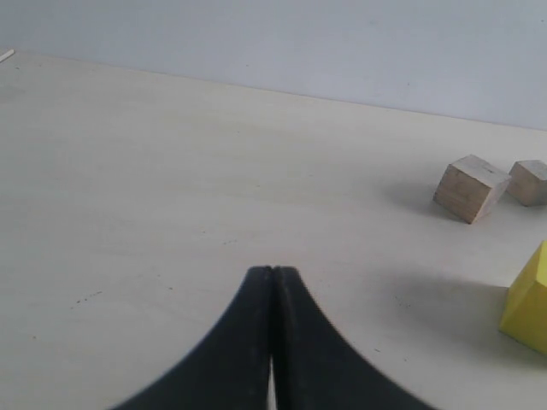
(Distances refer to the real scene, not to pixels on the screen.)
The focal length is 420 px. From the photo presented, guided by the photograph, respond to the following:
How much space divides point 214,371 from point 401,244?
1.215 ft

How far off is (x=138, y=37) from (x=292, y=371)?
641 mm

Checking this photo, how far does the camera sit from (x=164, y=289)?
32.7 cm

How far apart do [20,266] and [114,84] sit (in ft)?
1.126

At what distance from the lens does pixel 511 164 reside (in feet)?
1.920

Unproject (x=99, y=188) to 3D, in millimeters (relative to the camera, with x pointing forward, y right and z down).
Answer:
(413, -168, 2)

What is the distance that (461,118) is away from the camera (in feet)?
2.265

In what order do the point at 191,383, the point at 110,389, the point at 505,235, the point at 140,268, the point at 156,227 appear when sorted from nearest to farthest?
the point at 191,383 → the point at 110,389 → the point at 140,268 → the point at 156,227 → the point at 505,235

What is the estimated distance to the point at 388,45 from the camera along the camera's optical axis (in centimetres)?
62.4

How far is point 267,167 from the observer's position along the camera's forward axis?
1.595 feet

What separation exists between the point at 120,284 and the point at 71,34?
459 mm

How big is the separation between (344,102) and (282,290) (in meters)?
0.608

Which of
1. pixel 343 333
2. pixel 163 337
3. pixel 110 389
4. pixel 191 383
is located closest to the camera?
pixel 191 383

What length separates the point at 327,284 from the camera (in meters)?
0.356

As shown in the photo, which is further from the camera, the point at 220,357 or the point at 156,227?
the point at 156,227

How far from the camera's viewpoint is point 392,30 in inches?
24.05

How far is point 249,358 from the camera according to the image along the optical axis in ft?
0.238

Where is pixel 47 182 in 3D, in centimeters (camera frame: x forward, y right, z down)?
(40.8, -21.6, -0.4)

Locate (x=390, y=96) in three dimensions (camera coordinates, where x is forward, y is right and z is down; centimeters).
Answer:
(67.2, 18.8, -14.2)

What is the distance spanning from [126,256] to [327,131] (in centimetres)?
33.3

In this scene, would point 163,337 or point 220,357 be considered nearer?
point 220,357

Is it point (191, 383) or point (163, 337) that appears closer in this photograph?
point (191, 383)

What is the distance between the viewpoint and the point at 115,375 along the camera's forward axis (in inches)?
10.57
